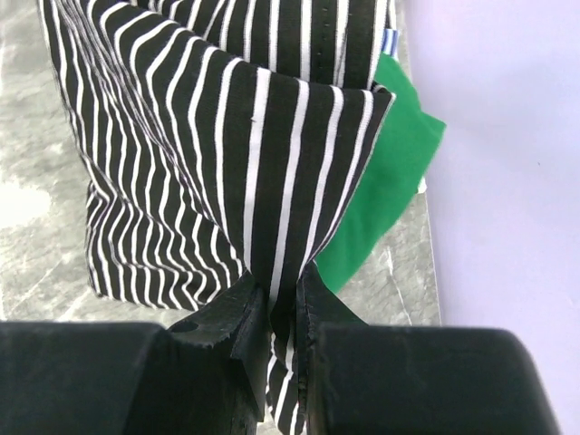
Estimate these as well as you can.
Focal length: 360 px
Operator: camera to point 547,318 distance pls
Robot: 12.6 inches
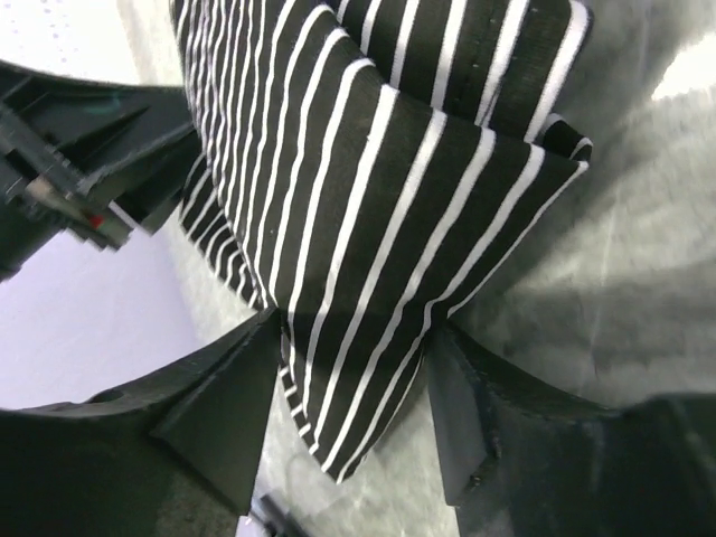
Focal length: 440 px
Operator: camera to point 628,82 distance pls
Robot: 3.2 inches
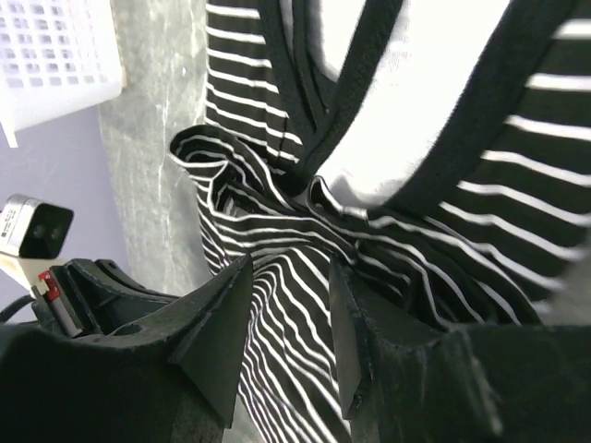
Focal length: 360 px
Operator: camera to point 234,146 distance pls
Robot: 7.8 inches
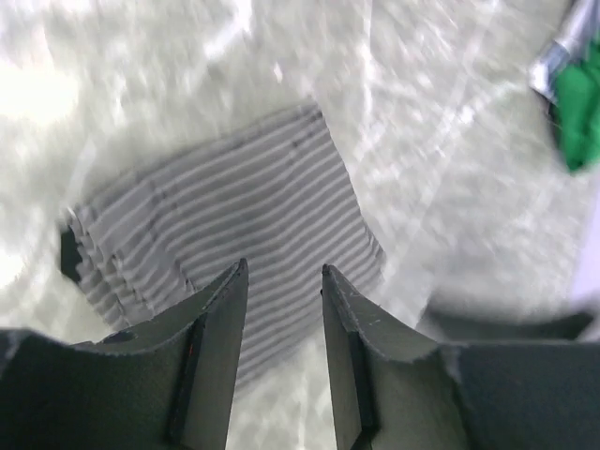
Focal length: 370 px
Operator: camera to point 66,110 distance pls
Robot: 8.6 inches
